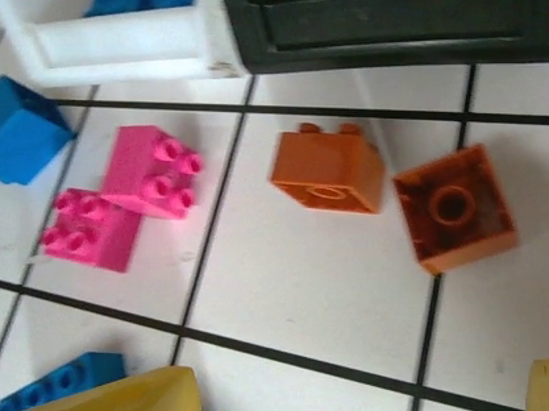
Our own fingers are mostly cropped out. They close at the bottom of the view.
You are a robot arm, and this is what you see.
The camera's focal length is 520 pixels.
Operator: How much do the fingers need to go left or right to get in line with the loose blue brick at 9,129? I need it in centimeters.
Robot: left by 16.5 cm
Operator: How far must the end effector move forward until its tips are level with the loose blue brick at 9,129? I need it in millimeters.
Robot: around 167 mm
